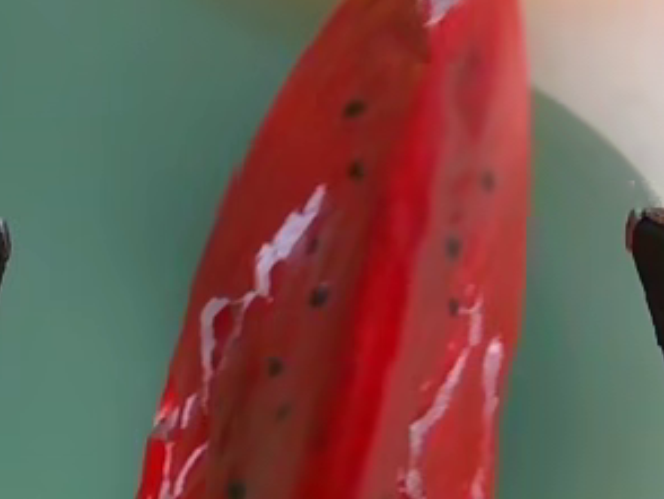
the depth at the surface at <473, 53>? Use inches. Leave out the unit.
5.0

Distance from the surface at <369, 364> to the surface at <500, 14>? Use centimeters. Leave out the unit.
5.9

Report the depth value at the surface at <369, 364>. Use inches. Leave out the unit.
4.3

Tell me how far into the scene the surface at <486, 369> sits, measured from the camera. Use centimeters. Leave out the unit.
14.1

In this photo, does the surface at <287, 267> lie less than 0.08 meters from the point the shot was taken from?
No

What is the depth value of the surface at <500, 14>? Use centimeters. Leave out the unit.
13.5

